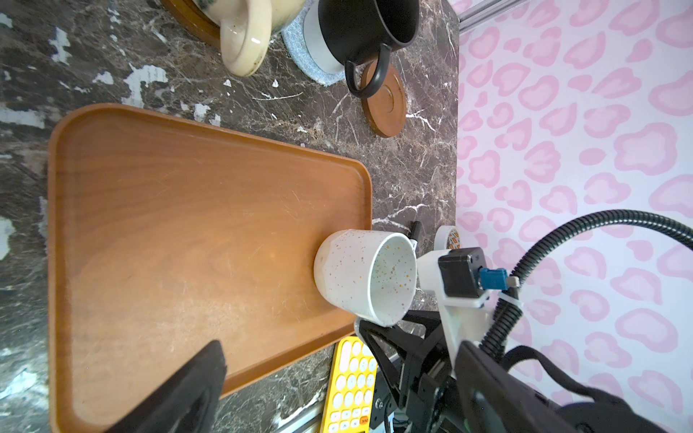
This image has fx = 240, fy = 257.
Between pixel column 165, row 249 and pixel column 472, row 236, how much farther out is the latter? (Unit: cm)
Pixel column 472, row 236 is 47.1cm farther back.
which one is more distant pixel column 164, row 297 or pixel column 258, row 215
Pixel column 258, row 215 is further away.
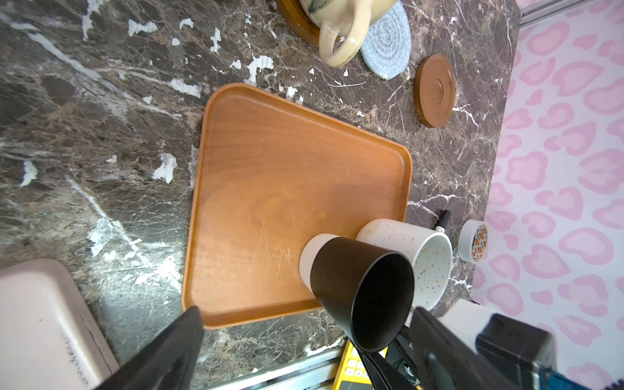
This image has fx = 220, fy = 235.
Between pixel column 464, row 345 and pixel column 79, row 337, how much farther out is the latter? (Unit: cm)
Pixel column 79, row 337 is 7.9cm farther back.
which one is more distant pixel column 72, row 43 or pixel column 409, row 124
Pixel column 409, row 124 is further away.
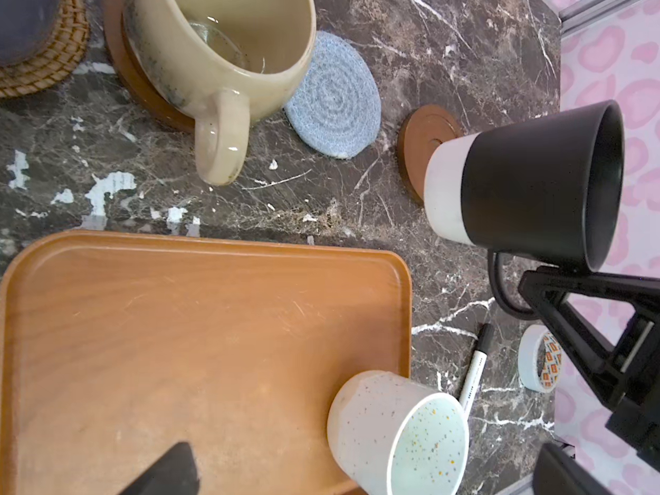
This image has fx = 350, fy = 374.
Between pixel column 205, row 50 and pixel column 484, row 6, how much farther out is the latter? (Unit: cm)
Pixel column 484, row 6 is 28.9cm farther back.
which one is more distant pixel column 386, row 115 or pixel column 303, row 178
Pixel column 386, row 115 is further away.
